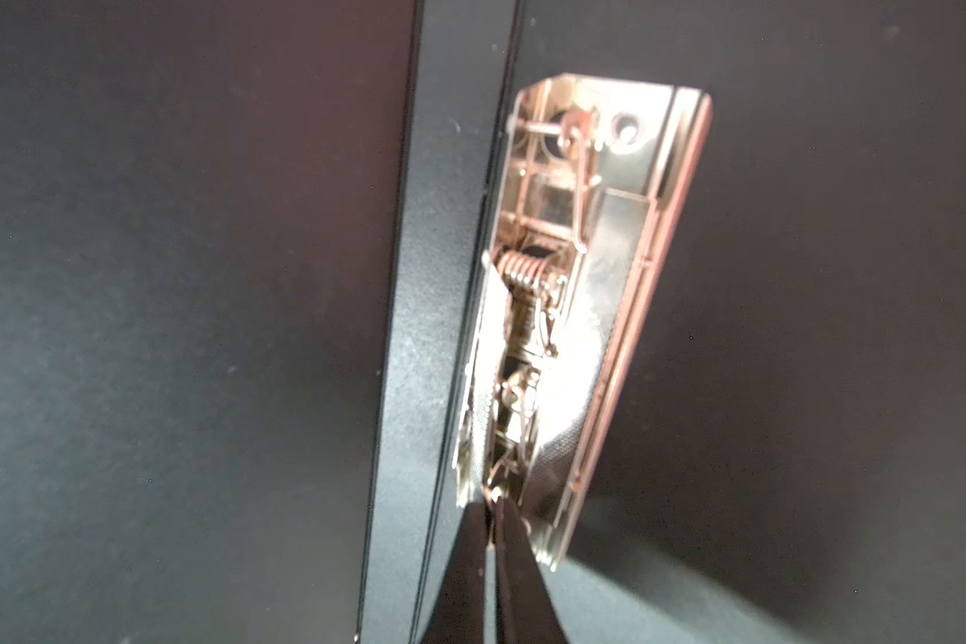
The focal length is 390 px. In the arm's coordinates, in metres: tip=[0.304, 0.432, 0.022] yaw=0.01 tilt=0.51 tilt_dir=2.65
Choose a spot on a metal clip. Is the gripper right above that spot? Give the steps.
Metal clip: pixel (572, 291)
Spot straight below the gripper: (498, 501)
Offset right in the picture ≈ 0.018 m
Offset up in the picture ≈ 0.054 m
Picture right, in the arm's axes = (cos(yaw), sin(yaw)) = (cos(0.01), sin(0.01)) = (1.000, 0.010)
Picture up, in the arm's axes = (-sin(yaw), cos(yaw)) = (-0.010, 1.000)
Move = offset right · picture right + offset up · picture up = 0.018 · (1.000, 0.010) + 0.054 · (-0.010, 1.000) = (0.017, 0.054) m
Goal = tip + move = (0.304, 0.432) + (0.017, 0.054) = (0.321, 0.486) m
Length of the move = √(0.017² + 0.054²) = 0.057 m
Lined up (within 0.02 m)? 0.057 ≥ 0.02, so no
